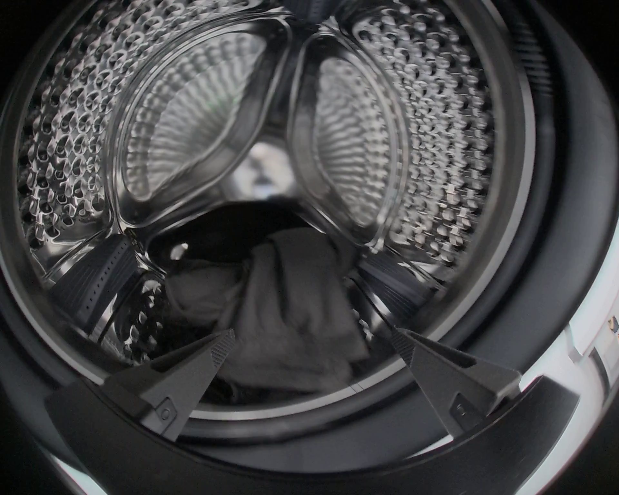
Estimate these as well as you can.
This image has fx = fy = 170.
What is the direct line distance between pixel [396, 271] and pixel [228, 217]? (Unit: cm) Around 26.6 centimeters.
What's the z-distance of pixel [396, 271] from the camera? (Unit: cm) The camera is 24.5 centimeters from pixel [396, 271].
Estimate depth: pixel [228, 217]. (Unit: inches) Roughly 8.8 inches.
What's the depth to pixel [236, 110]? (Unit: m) 0.151 meters or so.
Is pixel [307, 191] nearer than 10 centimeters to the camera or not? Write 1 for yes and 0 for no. 0
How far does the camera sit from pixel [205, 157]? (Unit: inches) 6.6 inches, roughly.
